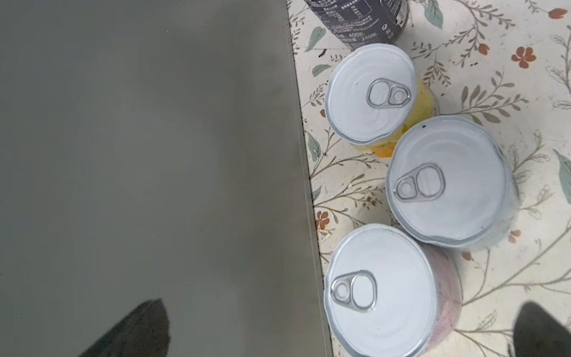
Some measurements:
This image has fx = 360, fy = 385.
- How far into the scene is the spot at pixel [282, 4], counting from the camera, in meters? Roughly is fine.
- about 0.41 meters
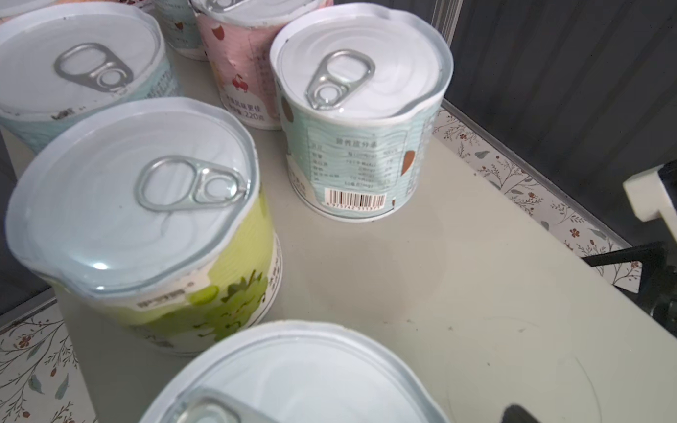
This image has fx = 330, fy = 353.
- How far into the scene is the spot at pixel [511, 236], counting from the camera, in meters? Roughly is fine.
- about 0.17 meters
